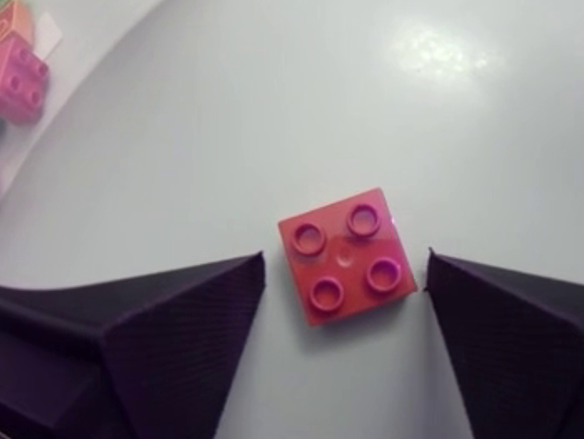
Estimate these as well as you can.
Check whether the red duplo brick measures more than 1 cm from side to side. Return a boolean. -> true
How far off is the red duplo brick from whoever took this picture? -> roughly 10.3 cm
